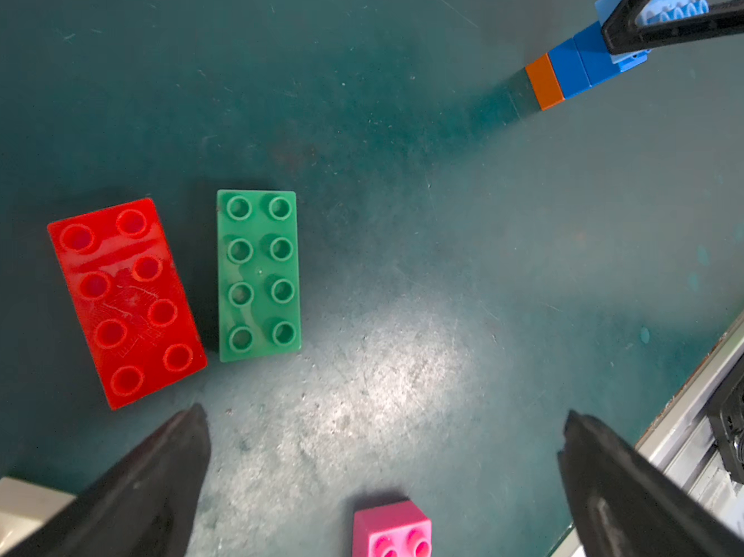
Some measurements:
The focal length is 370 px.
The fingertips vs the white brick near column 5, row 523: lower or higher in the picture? In the picture, the fingertips appear higher than the white brick near column 5, row 523.
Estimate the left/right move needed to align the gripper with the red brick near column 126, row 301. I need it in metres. 0.092 metres to the left, approximately.
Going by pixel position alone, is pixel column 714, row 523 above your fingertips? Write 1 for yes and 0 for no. 0.
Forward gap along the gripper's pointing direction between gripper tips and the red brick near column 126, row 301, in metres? 0.045 metres in the pointing direction.
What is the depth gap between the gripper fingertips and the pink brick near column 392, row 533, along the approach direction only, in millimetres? About 25 millimetres along the axis.
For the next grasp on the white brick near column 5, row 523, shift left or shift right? Left!
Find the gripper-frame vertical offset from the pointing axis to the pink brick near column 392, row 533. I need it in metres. You'd move 0.095 metres down.
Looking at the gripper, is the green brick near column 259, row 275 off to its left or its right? Left.
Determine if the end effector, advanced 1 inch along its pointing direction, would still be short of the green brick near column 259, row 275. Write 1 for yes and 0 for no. 1
